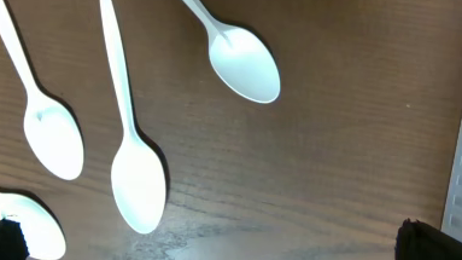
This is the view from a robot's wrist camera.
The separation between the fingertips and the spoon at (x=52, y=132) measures 22 cm.
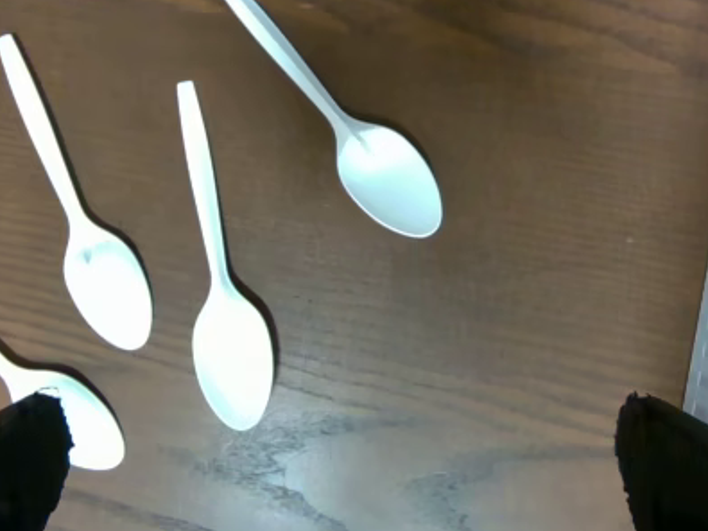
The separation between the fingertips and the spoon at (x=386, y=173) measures 19 cm.
